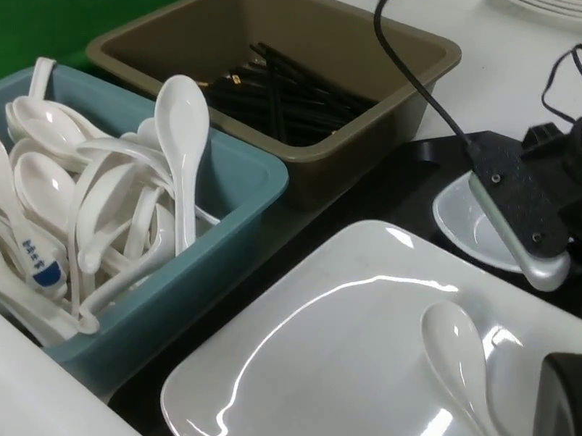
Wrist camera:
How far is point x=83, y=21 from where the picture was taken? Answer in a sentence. From the lens, point x=83, y=21 is about 66.6 centimeters away.
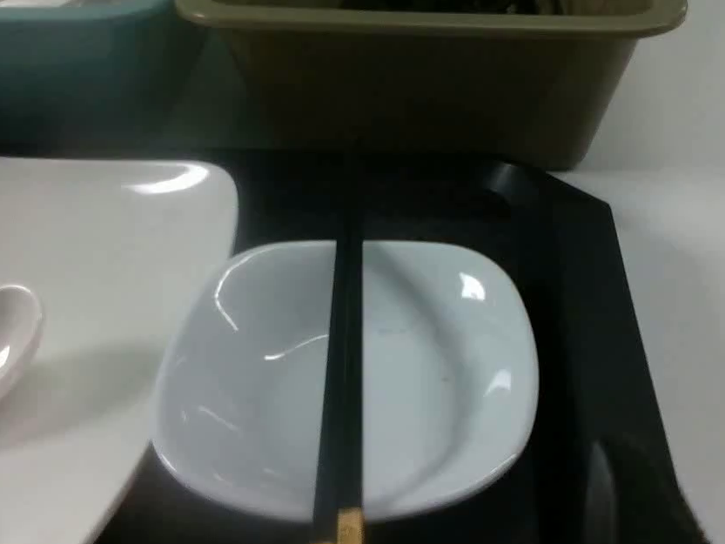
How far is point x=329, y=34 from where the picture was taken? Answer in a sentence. From the lens, point x=329, y=34 is about 36.1 centimeters away.
